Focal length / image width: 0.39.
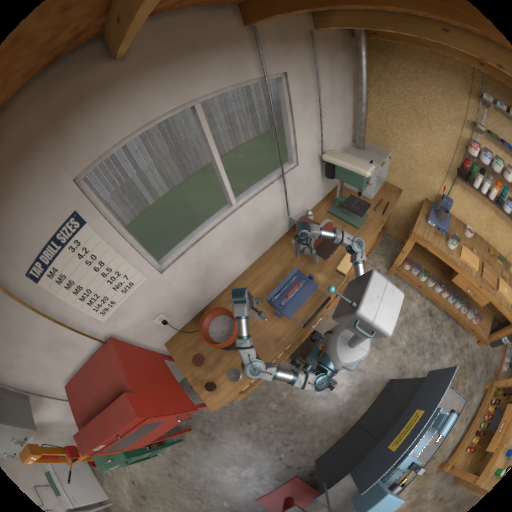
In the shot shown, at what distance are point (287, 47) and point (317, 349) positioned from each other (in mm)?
2232

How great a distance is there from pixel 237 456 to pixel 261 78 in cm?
315.2

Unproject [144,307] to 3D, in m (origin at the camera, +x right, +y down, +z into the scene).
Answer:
(-0.683, 0.316, 1.067)

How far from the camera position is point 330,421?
1.442 metres

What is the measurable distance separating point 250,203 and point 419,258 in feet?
7.363

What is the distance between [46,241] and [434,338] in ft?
10.964

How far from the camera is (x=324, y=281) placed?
1428 mm

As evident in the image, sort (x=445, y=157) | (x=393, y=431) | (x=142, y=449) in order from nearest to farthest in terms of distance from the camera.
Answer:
1. (x=393, y=431)
2. (x=142, y=449)
3. (x=445, y=157)

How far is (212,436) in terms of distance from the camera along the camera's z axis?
153.8 cm

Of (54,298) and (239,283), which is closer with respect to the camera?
(54,298)

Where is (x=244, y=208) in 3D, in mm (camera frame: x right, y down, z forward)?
(-72, -299, 1236)

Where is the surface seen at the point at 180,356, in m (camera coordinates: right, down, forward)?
(-0.573, 0.762, 1.312)

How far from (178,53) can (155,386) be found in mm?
1695

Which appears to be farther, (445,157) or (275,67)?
(445,157)

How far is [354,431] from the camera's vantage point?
3.872 feet

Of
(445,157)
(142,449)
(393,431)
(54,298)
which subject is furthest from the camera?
(445,157)

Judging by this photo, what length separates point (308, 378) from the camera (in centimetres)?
76.8

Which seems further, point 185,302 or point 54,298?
point 185,302

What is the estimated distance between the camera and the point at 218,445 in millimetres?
1465

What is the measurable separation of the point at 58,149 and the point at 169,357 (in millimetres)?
1650

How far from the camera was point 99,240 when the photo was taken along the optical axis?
0.681 metres

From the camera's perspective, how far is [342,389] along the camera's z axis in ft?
5.292

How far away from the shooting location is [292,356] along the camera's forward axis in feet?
6.370
